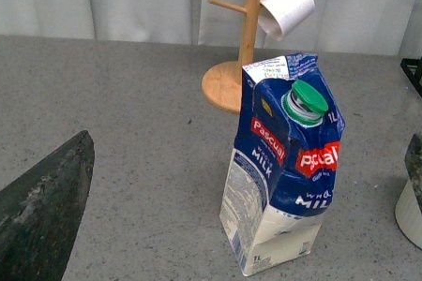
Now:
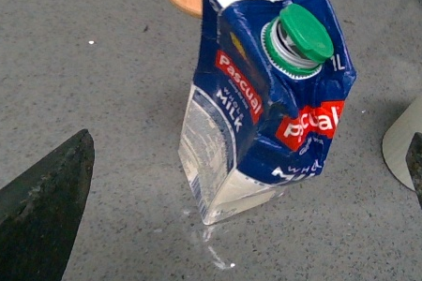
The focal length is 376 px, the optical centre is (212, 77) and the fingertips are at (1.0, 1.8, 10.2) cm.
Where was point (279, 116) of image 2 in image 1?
[296, 152]
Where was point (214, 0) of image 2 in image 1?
[250, 79]
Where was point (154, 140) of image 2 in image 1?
[199, 206]
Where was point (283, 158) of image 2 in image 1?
[302, 186]
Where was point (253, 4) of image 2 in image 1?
[275, 81]
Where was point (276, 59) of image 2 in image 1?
[291, 114]
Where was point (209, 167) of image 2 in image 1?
[247, 217]
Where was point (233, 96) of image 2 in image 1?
[264, 151]
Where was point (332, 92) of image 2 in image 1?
[331, 136]
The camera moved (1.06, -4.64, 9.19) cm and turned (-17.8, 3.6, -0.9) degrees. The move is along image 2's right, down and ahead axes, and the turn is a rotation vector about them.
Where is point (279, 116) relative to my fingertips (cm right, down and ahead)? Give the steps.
Match in image 1: (296, 152)
Lens distortion: small
Without the rotation = (296, 152) rotated by (17.8, -3.6, 0.9) degrees = (270, 35)
Parallax in y = 35 − 116 = -81 px
Pixels from centre = 35 − 77 = -42 px
Depth = (focal length × move down − pixels from centre × move ahead) ÷ parallax = (376 × (-4.64) − (-42) × 9.19) ÷ (-81) = (-1744.64 − (-385.98)) ÷ (-81) = -1358.66 ÷ (-81) = 16.8 cm
Right of the camera = (x − centre x) × depth ÷ focal length = (279 − 212) × 16.8 ÷ 376 = 3.0 cm
Down from the camera = (y − centre y) × depth ÷ focal length = (116 − 77) × 16.8 ÷ 376 = 1.7 cm
From the fingertips = (right, down, depth) − fingertips = (3.0, 1.7, 16.8) − (1.0, 1.8, 10.2) = (2.0, -0.1, 6.6) cm
Would the fingertips close on that exact spot? no
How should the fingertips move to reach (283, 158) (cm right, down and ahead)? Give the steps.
Match in image 1: (302, 186)
Lens distortion: small
Without the rotation = (302, 186) rotated by (17.8, -3.6, 0.9) degrees = (273, 67)
Parallax in y = 67 − 158 = -91 px
Pixels from centre = 67 − 77 = -10 px
Depth = (focal length × move down − pixels from centre × move ahead) ÷ parallax = (376 × (-4.64) − (-10) × 9.19) ÷ (-91) = (-1744.64 − (-91.9)) ÷ (-91) = -1652.74 ÷ (-91) = 18.2 cm
Right of the camera = (x − centre x) × depth ÷ focal length = (283 − 212) × 18.2 ÷ 376 = 3.4 cm
Down from the camera = (y − centre y) × depth ÷ focal length = (158 − 77) × 18.2 ÷ 376 = 3.9 cm
From the fingertips = (right, down, depth) − fingertips = (3.4, 3.9, 18.2) − (1.0, 1.8, 10.2) = (2.4, 2.1, 8.0) cm
Would the fingertips close on that exact spot? no
